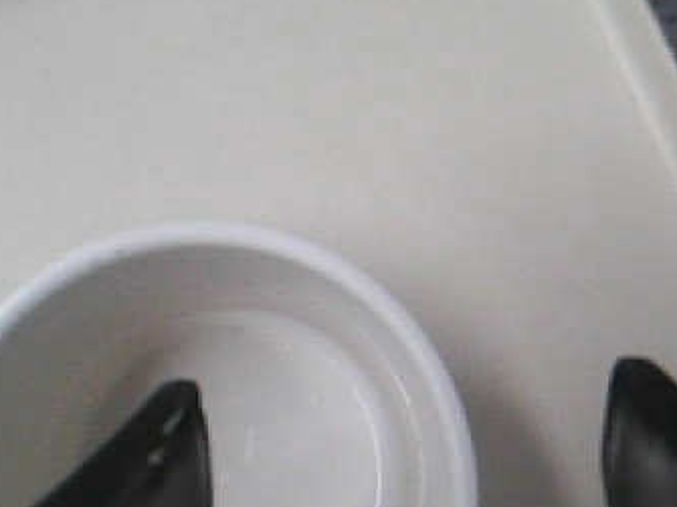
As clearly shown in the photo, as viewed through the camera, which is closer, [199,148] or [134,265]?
[134,265]

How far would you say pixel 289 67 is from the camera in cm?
27.6

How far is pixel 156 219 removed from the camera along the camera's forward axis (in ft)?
0.877

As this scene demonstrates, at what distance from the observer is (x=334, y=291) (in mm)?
203

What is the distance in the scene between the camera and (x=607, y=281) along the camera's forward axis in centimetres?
26.7

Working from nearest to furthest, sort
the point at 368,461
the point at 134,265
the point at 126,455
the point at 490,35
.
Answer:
the point at 126,455
the point at 134,265
the point at 368,461
the point at 490,35

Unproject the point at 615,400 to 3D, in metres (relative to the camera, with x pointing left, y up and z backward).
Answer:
(-0.030, -0.016, -0.108)

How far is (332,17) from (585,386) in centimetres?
12.3

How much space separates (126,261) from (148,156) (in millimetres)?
91

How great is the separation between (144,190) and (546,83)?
11.5 centimetres

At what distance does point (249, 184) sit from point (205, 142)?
17mm

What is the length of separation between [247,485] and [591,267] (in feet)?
0.349

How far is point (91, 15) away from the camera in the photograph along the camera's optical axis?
0.908ft

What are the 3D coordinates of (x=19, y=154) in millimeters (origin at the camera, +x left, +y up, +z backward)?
(84, 26, -269)

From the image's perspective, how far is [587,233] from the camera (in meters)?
0.269

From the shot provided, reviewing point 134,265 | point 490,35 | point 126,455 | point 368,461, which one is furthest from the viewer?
point 490,35

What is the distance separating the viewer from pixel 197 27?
0.277 m

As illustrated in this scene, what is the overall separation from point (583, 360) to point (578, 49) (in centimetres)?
8.8

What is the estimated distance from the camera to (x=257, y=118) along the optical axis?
10.76 inches

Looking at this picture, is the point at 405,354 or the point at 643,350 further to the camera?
the point at 643,350

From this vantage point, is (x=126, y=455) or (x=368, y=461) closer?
(x=126, y=455)

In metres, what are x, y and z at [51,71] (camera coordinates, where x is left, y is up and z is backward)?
(0.078, 0.050, -0.273)

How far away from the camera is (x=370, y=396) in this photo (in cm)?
26.0
